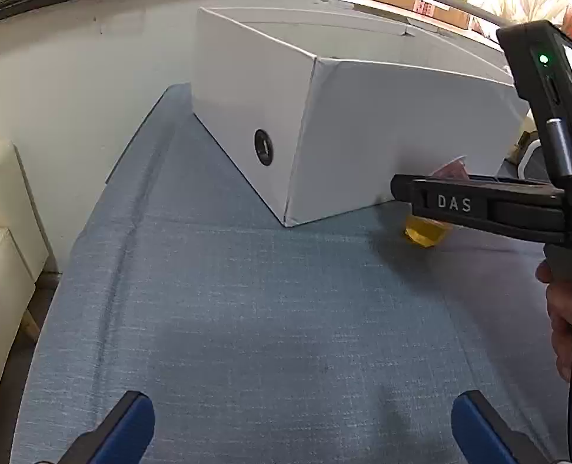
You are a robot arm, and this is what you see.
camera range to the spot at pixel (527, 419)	15.9 cm
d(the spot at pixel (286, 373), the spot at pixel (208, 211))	13.2 cm
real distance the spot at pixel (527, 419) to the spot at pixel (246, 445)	16.6 cm
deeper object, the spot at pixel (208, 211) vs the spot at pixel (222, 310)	the spot at pixel (208, 211)
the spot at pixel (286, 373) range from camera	17.2 cm
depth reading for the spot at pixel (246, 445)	14.1 cm
